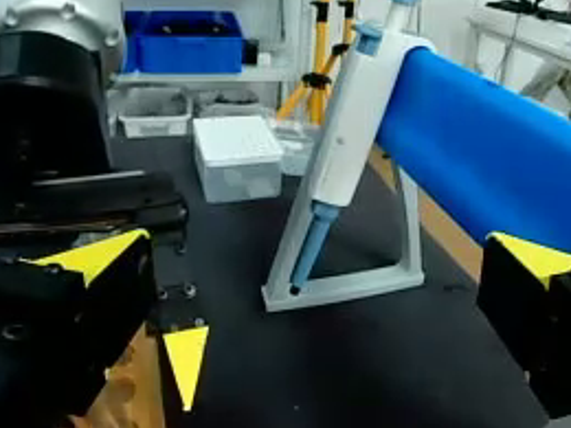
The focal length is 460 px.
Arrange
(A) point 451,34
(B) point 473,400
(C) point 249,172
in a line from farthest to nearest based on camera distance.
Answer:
(A) point 451,34 > (C) point 249,172 > (B) point 473,400

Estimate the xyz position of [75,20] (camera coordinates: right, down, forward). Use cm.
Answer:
(-11.8, -9.8, 22.1)

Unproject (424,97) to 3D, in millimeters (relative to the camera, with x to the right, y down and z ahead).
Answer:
(80, -65, 251)

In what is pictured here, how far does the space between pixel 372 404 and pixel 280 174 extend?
338 mm

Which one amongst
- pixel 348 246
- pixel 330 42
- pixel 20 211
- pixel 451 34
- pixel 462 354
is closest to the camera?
pixel 20 211

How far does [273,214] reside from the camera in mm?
589

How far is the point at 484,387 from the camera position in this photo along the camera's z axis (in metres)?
0.359

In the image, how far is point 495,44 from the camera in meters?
2.547

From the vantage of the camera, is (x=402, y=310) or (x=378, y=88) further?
(x=402, y=310)

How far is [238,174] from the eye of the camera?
1.923 ft

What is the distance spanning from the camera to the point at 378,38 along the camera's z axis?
25.4 centimetres

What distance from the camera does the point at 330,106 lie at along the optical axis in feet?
0.956

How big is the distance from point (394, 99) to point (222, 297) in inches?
10.67

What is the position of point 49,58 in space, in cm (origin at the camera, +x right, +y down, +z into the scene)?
(-9.1, -5.3, 15.3)

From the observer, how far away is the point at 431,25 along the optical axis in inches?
97.48

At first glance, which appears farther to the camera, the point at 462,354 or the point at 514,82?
the point at 514,82

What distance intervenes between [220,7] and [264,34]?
270 millimetres

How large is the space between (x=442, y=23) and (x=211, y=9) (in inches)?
54.25

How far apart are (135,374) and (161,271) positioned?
217 mm

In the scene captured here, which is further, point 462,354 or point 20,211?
point 462,354

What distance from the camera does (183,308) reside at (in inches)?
7.94

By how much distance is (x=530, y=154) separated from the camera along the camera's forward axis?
0.176 meters

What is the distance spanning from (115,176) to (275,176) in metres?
0.403
